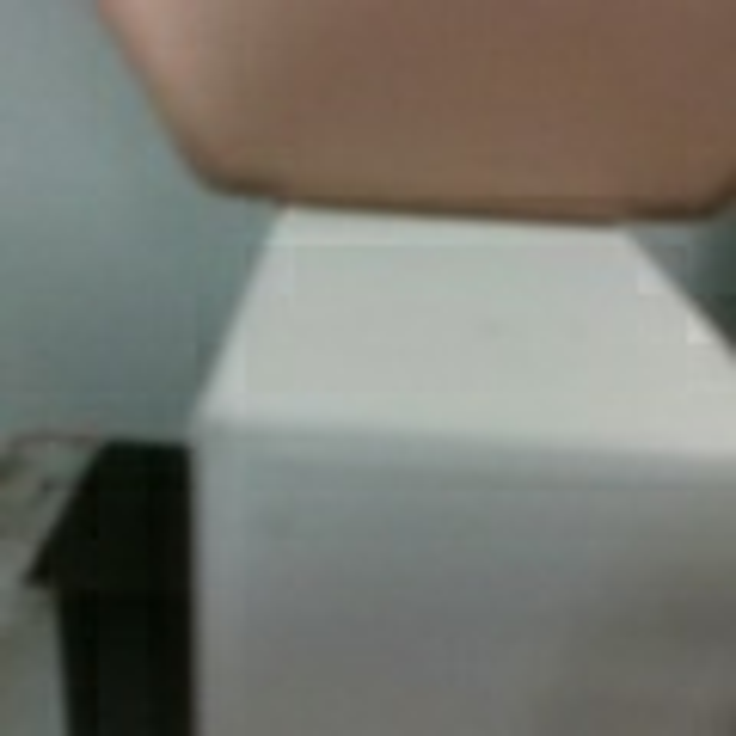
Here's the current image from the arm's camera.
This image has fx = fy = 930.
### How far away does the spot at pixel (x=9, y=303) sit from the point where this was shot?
Estimated at 3.7in.

